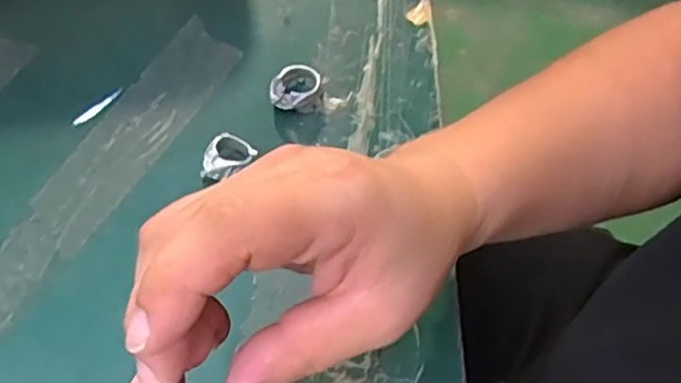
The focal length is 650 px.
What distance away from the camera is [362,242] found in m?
0.189

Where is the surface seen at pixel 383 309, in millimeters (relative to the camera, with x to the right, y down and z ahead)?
(13, 37, 203)

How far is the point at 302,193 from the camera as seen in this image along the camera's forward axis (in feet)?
0.575

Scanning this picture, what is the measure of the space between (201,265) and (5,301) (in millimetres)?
205

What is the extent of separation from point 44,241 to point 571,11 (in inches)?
48.66

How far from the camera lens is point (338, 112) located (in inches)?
14.12

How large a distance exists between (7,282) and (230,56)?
0.170 m

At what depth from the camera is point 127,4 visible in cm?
39.4

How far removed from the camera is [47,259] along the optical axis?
1.065ft

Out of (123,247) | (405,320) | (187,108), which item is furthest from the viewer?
(187,108)

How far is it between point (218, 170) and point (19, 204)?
10.6cm

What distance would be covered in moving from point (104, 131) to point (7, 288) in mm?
95

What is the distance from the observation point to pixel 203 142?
349 millimetres

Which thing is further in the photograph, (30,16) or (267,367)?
(30,16)

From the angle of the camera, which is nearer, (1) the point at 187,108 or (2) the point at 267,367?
(2) the point at 267,367

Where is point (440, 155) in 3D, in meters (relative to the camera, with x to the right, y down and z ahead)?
(0.038, -0.014, 0.244)

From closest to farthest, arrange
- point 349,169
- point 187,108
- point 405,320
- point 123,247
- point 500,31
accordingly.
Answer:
point 349,169 → point 405,320 → point 123,247 → point 187,108 → point 500,31

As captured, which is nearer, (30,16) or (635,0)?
(30,16)

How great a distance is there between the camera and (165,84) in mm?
367

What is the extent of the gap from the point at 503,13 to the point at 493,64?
146mm

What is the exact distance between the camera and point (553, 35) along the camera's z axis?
1.277 meters

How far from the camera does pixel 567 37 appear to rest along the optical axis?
1283 millimetres

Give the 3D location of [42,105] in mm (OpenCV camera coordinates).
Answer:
(-167, -48, 362)
